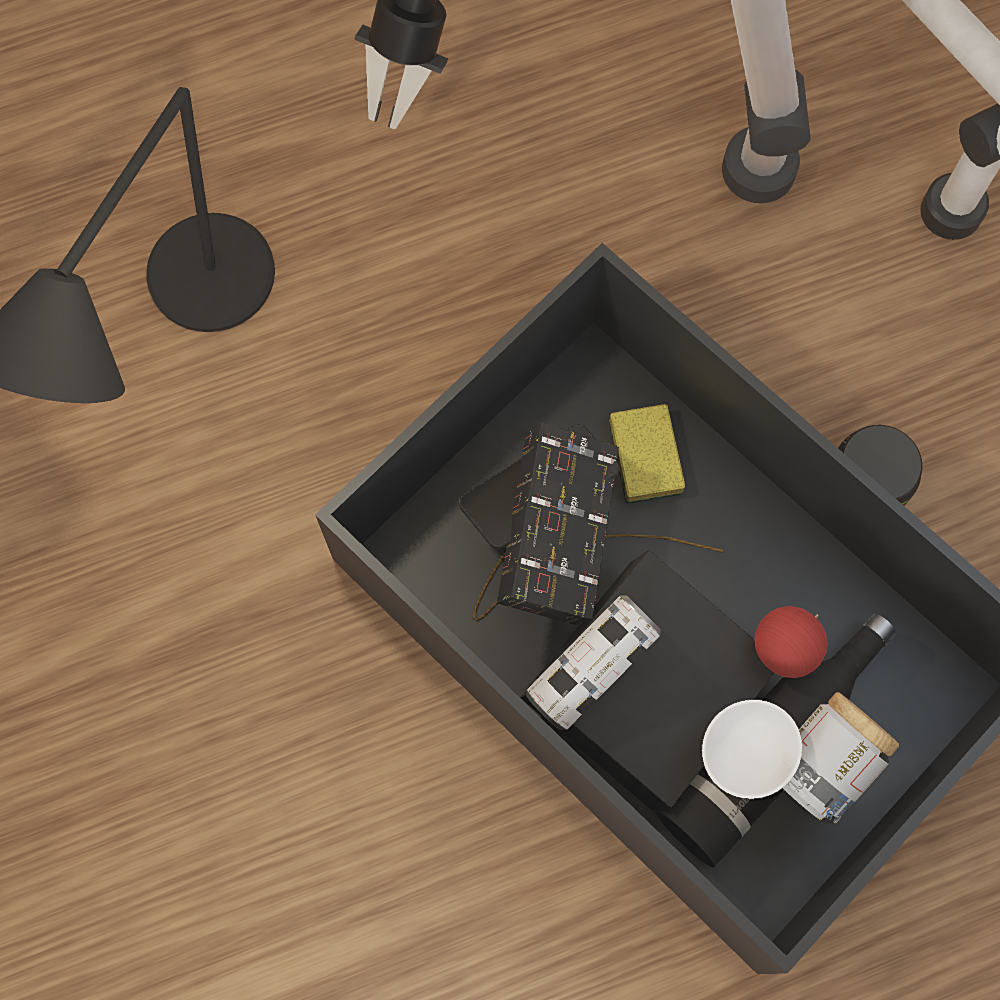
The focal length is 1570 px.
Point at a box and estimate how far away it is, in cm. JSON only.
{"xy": [558, 525], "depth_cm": 153.6}
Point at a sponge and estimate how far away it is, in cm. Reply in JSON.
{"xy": [647, 453], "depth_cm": 166.6}
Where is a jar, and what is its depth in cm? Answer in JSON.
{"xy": [838, 758], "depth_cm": 144.6}
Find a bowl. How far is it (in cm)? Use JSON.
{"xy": [752, 749], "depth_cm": 148.4}
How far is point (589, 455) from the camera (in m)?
1.568
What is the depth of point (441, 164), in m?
1.799
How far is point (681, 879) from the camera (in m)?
1.448
